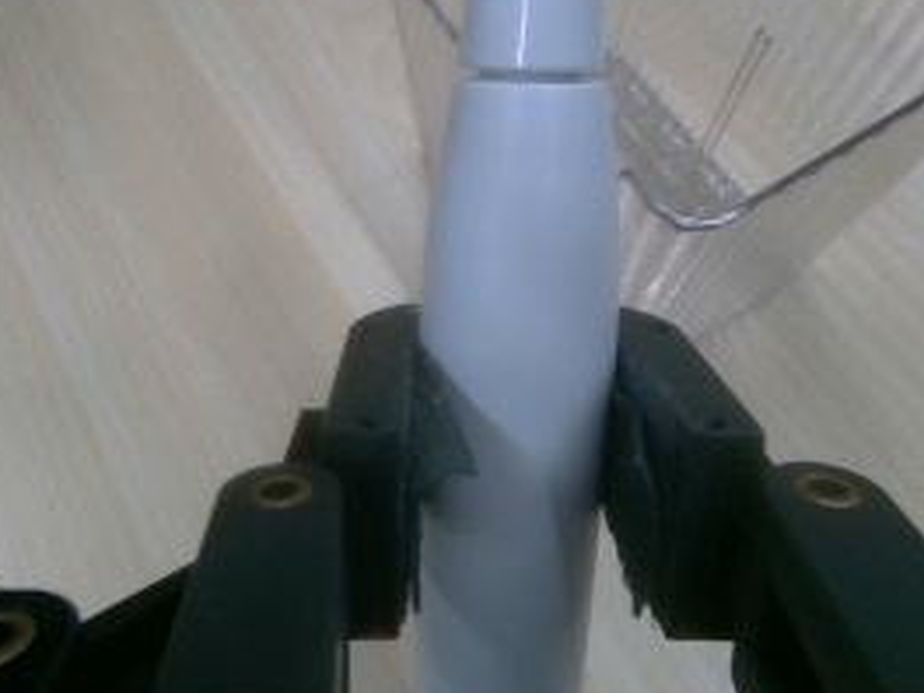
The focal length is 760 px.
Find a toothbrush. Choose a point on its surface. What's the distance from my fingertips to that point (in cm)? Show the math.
Where the fingertips would meet: pixel (495, 373), depth ≈ 11.2 cm
Toothbrush: pixel (516, 323), depth ≈ 8.4 cm
Forward = object depth - fingertip depth = 8.4 - 11.2 = -2.8 cm
Right of the fingertips ≈ 0.0 cm
Down from the fingertips ≈ -0.8 cm
Straight-line distance = √(forward² + right² + down²) = √((-2.8)² + 0.0² + (-0.8)²) = 2.9 cm
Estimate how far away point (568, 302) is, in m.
0.09
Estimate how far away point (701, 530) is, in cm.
7.4
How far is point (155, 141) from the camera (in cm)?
25.1
